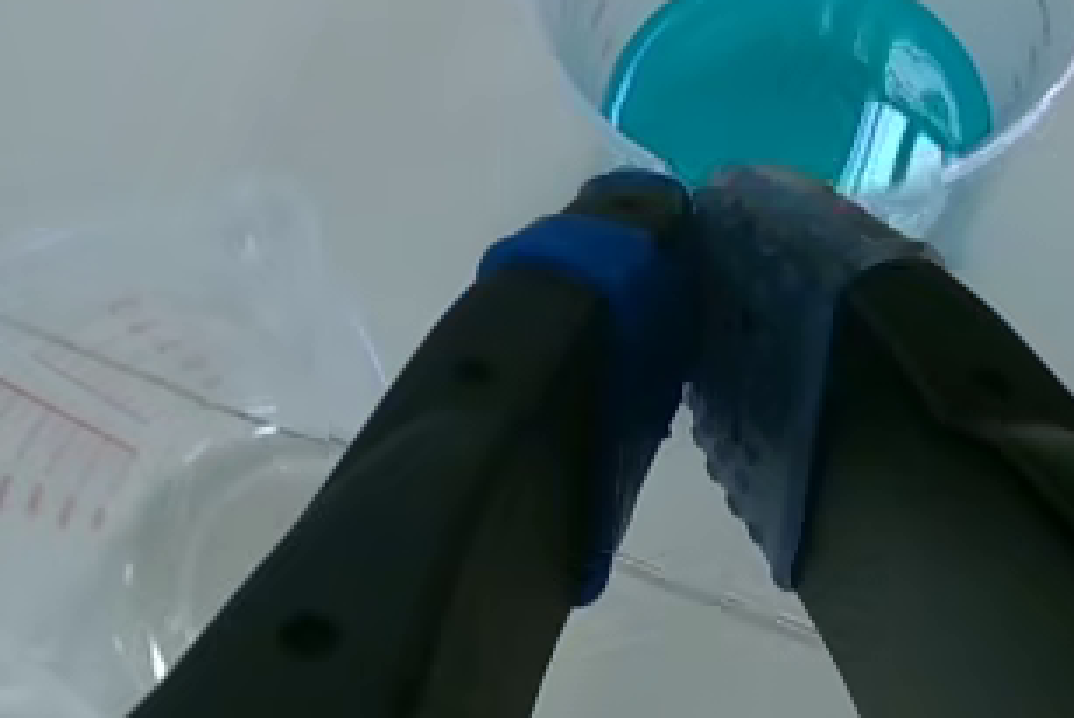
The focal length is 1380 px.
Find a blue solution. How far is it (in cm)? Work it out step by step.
Position in the image: (820, 71)
Opposite edges: (619, 68), (982, 85)
Apparent size = √((982 - 619)² + (85 - 68)²) = 363 px
Physical size ≈ 7.2 cm
Depth = focal length × physical size / apparent size = 1380 × 7.2 / 363 = 27.4 cm
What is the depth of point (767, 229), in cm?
11.5
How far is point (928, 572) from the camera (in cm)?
9.0
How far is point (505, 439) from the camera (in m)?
0.085
